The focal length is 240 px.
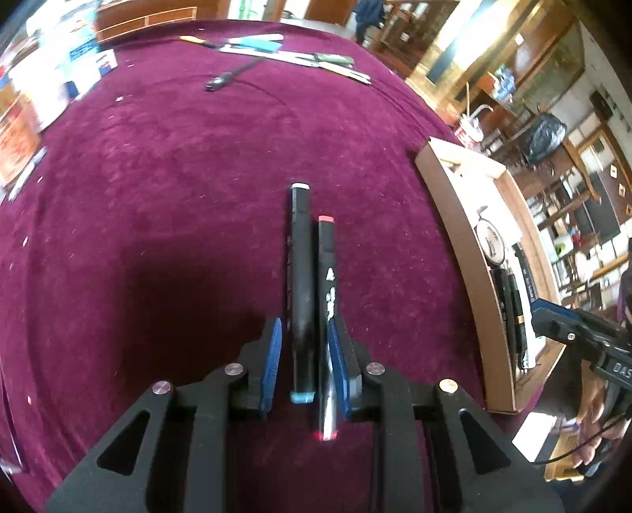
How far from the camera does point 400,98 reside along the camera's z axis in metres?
0.339

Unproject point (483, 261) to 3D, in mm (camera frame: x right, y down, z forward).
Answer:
(160, 1, 175)

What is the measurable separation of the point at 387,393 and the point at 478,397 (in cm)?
19.1

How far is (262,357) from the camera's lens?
0.086 meters

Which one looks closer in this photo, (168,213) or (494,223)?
(168,213)

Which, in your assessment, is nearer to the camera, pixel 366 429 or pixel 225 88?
pixel 366 429

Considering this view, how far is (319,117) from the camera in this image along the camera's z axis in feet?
0.785

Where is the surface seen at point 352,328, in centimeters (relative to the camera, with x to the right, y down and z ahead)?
(3.2, 4.6, 15.7)

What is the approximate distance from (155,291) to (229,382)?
91 mm

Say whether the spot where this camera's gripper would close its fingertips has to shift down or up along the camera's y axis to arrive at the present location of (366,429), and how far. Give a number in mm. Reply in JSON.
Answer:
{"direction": "down", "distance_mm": 79}

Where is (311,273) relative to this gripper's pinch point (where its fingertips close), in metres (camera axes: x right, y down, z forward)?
(0.005, -0.026, 0.018)

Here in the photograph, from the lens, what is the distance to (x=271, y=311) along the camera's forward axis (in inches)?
5.78

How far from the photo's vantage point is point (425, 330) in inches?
6.79

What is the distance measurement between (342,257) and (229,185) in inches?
3.95

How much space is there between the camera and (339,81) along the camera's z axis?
11.78 inches

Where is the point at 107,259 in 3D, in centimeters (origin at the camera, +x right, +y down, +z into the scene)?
(-13.1, 0.0, 12.4)

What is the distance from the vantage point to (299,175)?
0.640 ft

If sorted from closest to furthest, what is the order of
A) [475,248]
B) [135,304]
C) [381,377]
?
[381,377] < [135,304] < [475,248]

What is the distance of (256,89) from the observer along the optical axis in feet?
0.767

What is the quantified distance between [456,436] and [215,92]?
1.062 feet

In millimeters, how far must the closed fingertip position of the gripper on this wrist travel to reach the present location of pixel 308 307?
12

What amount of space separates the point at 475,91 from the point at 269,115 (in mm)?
2287

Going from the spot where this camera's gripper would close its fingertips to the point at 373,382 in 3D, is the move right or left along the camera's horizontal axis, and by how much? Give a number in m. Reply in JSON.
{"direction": "right", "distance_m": 0.024}

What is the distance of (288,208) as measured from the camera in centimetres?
17.8

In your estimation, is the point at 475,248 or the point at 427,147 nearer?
the point at 475,248

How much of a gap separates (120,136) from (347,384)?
0.260 m

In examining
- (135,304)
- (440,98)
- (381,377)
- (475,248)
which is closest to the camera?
(381,377)
